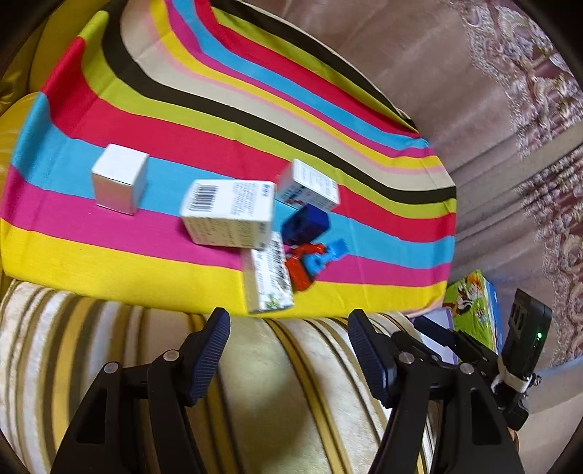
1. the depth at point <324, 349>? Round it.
17 centimeters
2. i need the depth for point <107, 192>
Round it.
13 centimeters
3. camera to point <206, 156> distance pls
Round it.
22 centimeters
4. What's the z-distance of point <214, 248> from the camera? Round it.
19 centimeters
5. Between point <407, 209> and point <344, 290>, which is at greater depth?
Point <407, 209>
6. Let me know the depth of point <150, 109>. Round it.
20 centimeters
